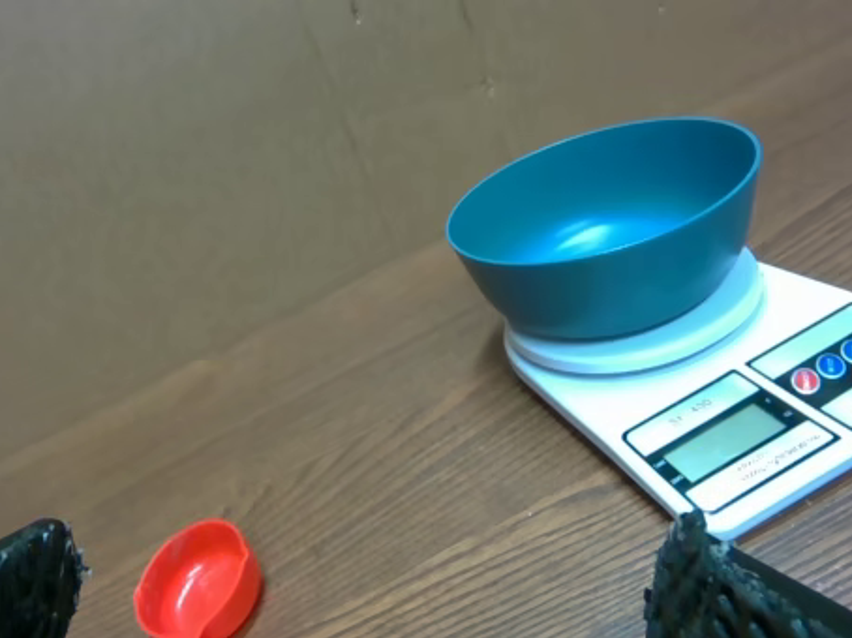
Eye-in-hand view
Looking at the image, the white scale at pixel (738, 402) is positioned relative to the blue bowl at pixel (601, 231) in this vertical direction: down.
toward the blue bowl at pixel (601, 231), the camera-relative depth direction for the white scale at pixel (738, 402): farther
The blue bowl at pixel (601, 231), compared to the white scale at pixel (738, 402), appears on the left side in the image.
